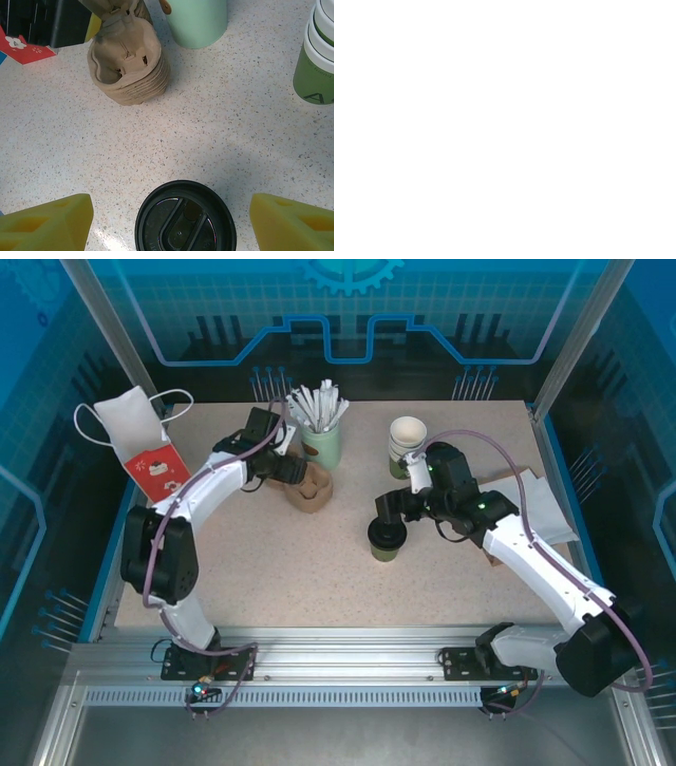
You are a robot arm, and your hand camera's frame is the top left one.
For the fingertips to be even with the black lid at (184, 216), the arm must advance 2.0 inches.
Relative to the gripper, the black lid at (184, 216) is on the right.
